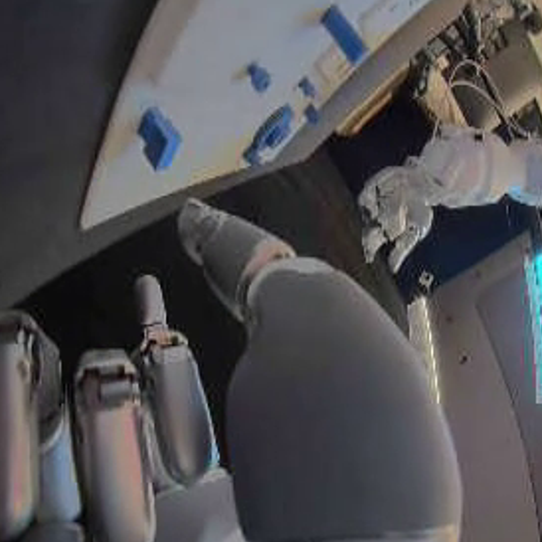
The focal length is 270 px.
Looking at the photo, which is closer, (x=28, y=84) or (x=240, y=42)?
(x=28, y=84)

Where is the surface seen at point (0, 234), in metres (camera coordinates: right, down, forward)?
(-0.153, -0.025, 0.103)

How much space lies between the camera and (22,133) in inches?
3.23

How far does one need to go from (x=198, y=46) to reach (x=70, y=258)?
0.179m

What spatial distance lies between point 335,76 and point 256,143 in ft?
0.431

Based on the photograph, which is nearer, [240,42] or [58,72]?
[58,72]

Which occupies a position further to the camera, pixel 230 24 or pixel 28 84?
pixel 230 24

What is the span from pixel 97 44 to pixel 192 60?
1.91 inches

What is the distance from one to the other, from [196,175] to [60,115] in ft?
0.624

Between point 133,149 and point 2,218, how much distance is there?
0.089 m

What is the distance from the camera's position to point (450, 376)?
5.887 feet

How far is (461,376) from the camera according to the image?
1.700 meters

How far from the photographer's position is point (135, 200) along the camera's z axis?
0.211 m

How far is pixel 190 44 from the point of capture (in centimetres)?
11.1

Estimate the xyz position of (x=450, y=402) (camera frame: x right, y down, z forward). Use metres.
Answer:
(1.316, 0.687, 1.605)

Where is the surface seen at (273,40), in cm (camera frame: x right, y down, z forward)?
(0.6, -12.8, 16.4)

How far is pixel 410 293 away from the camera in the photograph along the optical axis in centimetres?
307.9

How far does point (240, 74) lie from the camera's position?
0.172 meters

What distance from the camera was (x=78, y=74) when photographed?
0.090 metres

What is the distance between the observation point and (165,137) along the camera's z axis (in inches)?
5.34

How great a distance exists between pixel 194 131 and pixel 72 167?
0.335 ft
